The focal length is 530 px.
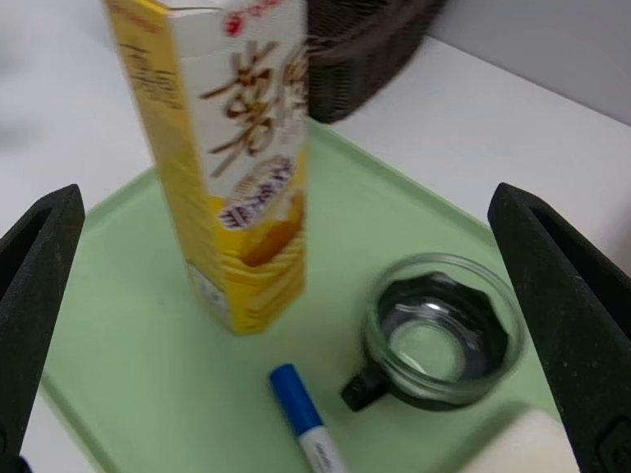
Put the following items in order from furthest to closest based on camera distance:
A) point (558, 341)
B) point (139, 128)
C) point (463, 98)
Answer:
point (463, 98), point (139, 128), point (558, 341)

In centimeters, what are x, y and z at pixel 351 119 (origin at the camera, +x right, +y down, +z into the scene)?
(2.8, -9.7, 44.7)

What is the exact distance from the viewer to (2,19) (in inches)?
20.92

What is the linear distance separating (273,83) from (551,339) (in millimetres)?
141

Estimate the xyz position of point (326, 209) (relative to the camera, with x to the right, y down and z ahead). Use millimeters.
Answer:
(6, -19, 385)

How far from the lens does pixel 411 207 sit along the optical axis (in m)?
0.388

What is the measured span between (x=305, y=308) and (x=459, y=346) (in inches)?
3.61

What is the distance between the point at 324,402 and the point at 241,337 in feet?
0.206

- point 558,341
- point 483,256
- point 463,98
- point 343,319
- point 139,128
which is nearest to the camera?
point 558,341

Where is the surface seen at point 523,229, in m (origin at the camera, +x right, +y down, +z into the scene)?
(0.040, -0.001, 0.112)

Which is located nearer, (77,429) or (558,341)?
(558,341)

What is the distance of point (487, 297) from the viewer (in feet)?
0.997

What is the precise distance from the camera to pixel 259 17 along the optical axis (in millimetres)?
178

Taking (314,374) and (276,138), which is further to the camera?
(314,374)

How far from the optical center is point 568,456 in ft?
0.873

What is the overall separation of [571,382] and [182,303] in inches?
10.83

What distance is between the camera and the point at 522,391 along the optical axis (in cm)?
31.2

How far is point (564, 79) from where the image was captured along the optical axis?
0.452 meters

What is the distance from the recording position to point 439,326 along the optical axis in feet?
1.074

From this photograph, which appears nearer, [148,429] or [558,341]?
[558,341]

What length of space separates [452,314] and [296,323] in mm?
91

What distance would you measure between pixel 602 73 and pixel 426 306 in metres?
0.246

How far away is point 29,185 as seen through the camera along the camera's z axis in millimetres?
394
